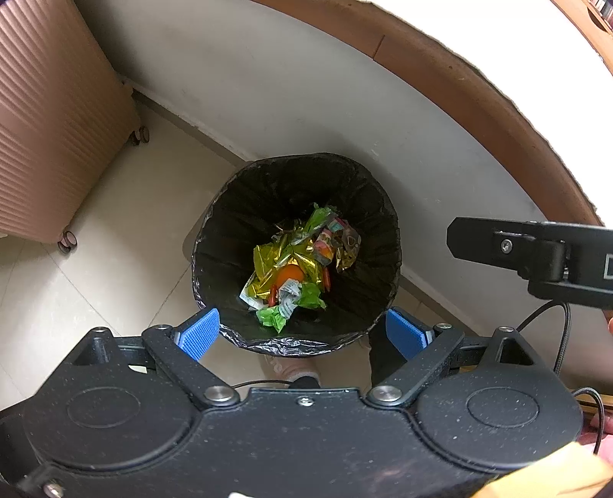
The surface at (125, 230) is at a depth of 0.712 meters.
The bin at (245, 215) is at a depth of 0.436 meters.
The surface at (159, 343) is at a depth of 0.081 meters.
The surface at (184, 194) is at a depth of 0.748 meters.
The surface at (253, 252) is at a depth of 0.468 meters.
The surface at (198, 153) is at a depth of 0.765 meters.
